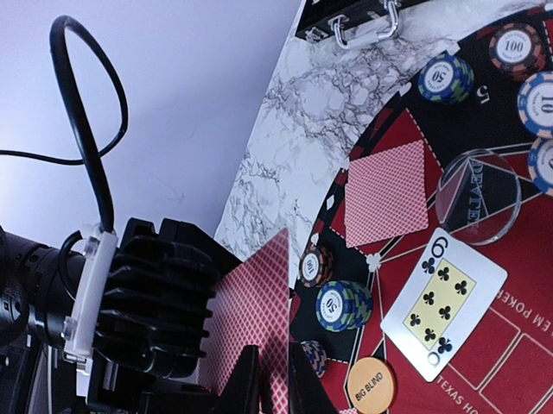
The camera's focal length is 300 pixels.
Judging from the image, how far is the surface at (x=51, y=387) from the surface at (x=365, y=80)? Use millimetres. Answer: 1104 millimetres
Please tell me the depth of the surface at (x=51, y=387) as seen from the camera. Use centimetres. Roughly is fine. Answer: 63 centimetres
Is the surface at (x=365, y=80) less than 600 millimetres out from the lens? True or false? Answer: true
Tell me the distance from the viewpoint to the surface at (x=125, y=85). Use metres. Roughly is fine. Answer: 0.50 metres
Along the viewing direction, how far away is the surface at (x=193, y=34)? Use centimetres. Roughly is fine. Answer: 50 centimetres
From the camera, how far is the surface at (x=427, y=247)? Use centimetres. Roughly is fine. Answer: 19 centimetres
